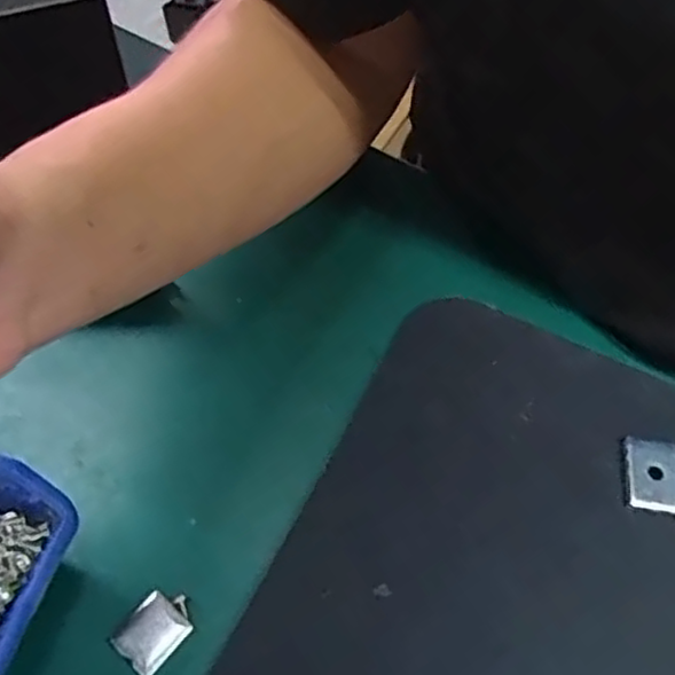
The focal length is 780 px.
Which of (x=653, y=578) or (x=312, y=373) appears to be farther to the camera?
(x=312, y=373)

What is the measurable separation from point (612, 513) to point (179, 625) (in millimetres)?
170

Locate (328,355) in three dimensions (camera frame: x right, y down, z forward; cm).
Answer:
(-0.4, 0.8, 34.6)

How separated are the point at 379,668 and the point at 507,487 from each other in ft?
0.28

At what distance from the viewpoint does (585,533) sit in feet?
1.03

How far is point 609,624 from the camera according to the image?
297mm

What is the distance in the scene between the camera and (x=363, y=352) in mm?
347

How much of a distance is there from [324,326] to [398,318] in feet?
0.11

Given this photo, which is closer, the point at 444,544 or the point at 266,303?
the point at 444,544

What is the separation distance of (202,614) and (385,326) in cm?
14.2

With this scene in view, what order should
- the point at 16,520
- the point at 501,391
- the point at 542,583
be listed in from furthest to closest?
the point at 501,391, the point at 542,583, the point at 16,520

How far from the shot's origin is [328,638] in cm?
28.9

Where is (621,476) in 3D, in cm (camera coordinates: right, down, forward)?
(11.3, 5.4, 32.2)

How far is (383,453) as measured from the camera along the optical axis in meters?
0.33

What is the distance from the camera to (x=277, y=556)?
0.31 metres

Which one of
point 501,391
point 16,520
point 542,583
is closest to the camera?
point 16,520

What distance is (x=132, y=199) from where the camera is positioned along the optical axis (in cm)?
23.5

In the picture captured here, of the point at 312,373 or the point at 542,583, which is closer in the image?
the point at 542,583

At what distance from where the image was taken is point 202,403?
0.34 meters

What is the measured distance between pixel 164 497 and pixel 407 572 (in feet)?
0.33

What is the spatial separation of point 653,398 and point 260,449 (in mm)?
167

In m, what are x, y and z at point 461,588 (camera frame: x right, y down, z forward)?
(0.045, 0.092, 0.300)

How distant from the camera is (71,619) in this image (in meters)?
0.29
